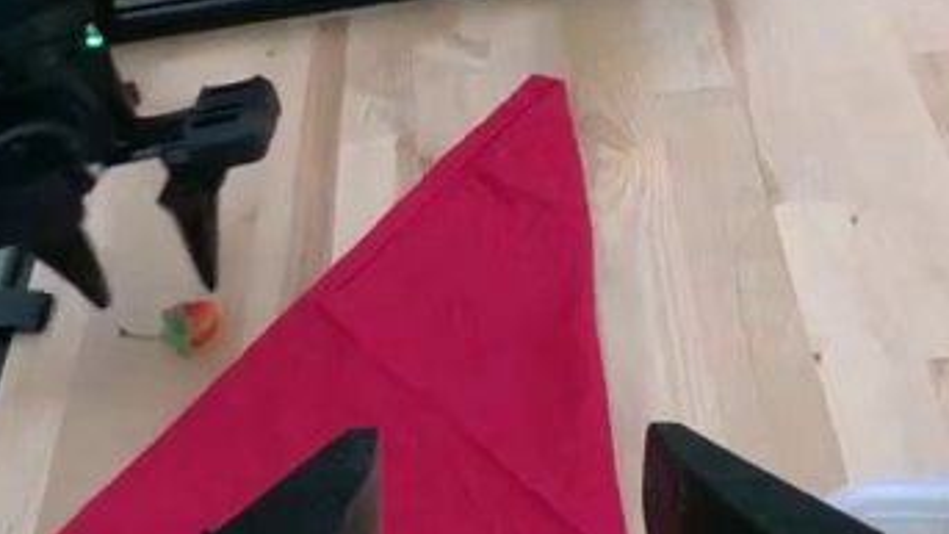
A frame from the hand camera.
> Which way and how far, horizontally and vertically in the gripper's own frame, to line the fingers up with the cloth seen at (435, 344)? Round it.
1 centimeter left / 12 centimeters down
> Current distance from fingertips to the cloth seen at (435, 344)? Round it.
34 centimeters
